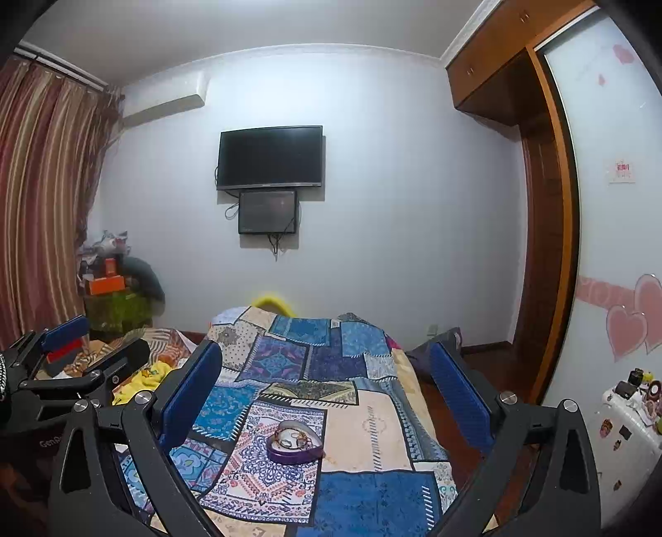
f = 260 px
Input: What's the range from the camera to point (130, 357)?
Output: 113 millimeters
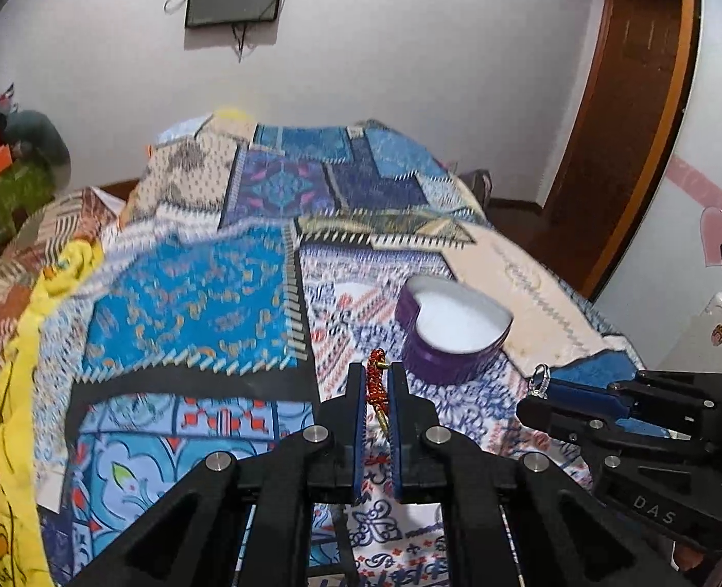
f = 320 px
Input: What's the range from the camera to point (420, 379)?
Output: 222 millimeters
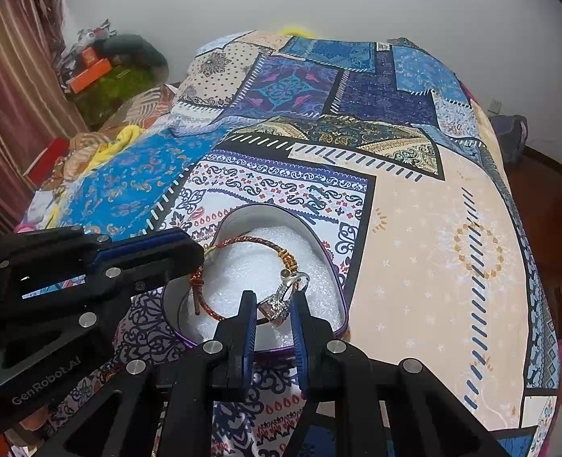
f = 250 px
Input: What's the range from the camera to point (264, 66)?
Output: 488 millimeters
